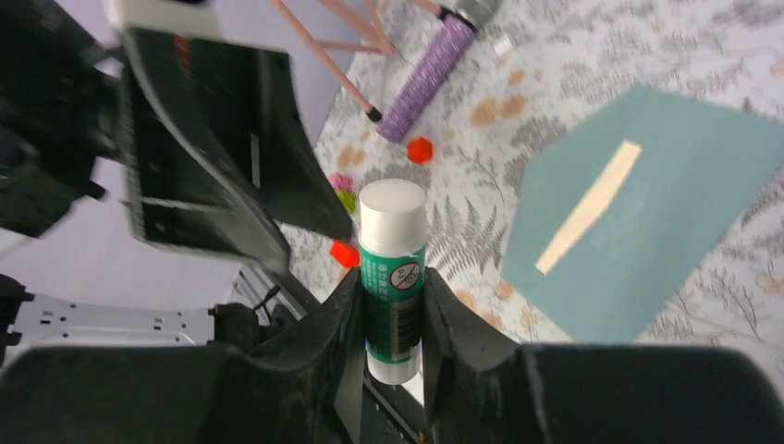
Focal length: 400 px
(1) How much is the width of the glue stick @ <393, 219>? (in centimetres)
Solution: roughly 1.8 cm
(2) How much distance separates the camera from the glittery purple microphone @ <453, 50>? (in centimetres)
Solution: roughly 52.8 cm
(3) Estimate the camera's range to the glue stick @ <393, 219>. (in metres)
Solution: roughly 0.104 m
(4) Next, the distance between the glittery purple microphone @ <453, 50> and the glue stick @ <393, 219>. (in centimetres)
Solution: roughly 48.9 cm
